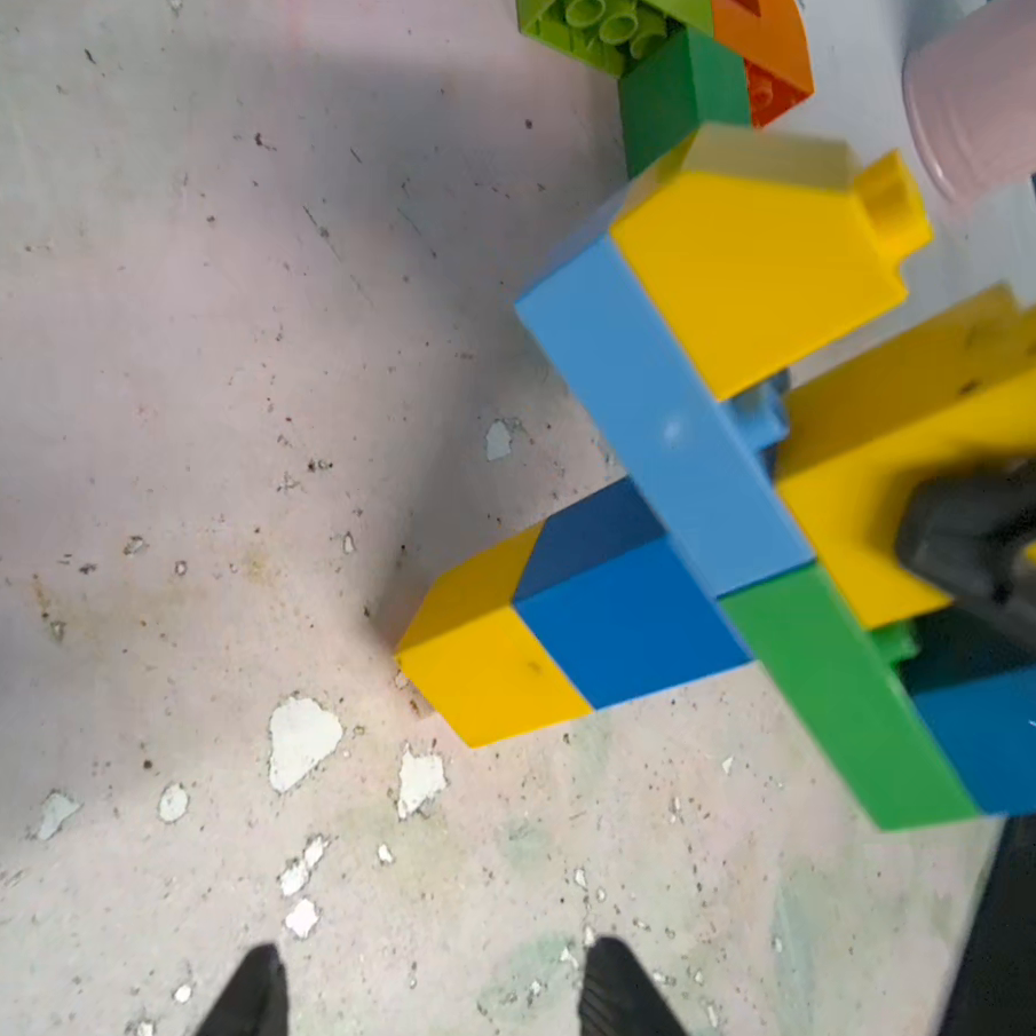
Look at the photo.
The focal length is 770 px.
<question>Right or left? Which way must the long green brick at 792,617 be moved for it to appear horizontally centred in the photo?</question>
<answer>Left</answer>
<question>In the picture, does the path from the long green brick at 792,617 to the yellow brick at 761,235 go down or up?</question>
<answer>Up</answer>
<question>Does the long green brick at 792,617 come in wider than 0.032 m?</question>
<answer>Nope</answer>
